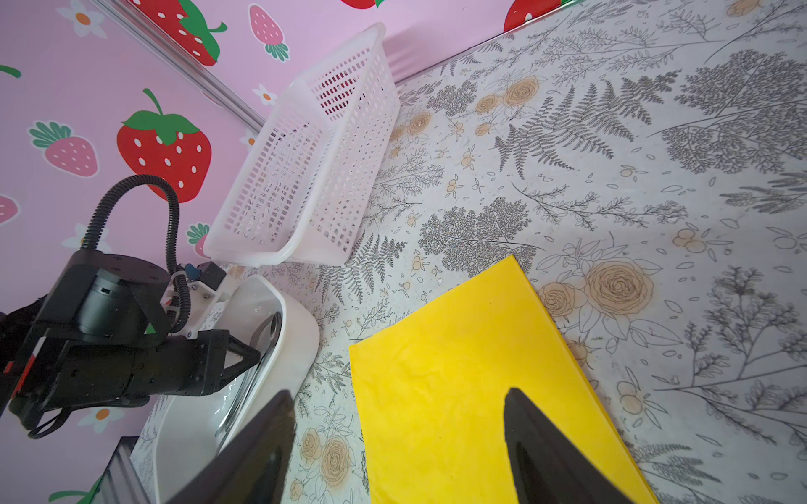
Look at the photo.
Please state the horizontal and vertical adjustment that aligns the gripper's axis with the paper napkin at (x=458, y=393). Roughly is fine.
Shift 5 cm to the right and 12 cm down.

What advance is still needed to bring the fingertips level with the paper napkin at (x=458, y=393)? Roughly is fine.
Approximately 10 cm.

